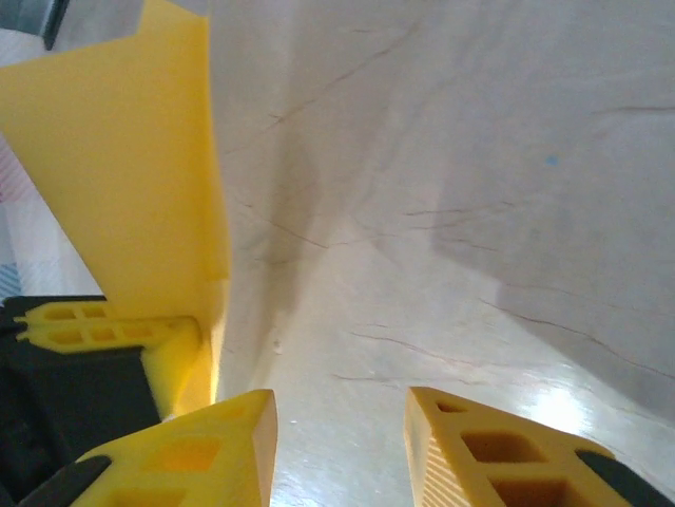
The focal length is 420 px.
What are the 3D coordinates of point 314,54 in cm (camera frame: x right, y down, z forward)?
(-0.6, -6.8, 13.9)

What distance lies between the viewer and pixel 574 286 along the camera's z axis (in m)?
0.098

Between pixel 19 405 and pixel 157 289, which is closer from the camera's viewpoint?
pixel 19 405

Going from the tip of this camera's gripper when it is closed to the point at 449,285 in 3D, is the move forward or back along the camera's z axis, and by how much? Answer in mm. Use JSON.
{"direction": "forward", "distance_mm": 27}

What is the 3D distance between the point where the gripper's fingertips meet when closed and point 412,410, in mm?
17

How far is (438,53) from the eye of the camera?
0.110m

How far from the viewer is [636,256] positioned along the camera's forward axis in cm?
8.8

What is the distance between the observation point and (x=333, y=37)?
0.133m

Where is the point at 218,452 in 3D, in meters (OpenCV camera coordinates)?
(-0.018, 0.031, 0.065)

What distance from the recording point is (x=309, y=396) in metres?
0.170

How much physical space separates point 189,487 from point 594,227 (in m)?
0.095

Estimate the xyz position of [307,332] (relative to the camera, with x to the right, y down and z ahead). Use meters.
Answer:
(-0.010, 0.031, 0.165)

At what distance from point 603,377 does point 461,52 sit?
0.087m

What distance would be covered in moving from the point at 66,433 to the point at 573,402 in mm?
153

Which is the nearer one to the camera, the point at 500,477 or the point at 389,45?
the point at 500,477

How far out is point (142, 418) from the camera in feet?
0.497

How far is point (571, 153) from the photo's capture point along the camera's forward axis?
94 mm

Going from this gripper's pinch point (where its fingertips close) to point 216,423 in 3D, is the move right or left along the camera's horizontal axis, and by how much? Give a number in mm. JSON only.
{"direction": "left", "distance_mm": 22}

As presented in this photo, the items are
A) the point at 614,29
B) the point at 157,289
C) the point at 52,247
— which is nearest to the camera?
the point at 614,29

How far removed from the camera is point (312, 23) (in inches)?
5.41

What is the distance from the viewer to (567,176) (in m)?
0.095

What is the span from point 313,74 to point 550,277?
0.322 ft

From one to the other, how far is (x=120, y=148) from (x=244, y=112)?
0.051 meters

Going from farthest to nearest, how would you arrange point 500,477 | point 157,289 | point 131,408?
point 157,289 > point 131,408 > point 500,477

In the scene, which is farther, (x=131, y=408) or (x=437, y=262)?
(x=131, y=408)

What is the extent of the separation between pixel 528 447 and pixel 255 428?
0.152ft

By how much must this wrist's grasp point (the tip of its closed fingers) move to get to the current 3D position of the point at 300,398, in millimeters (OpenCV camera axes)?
(-15, 26, 82)
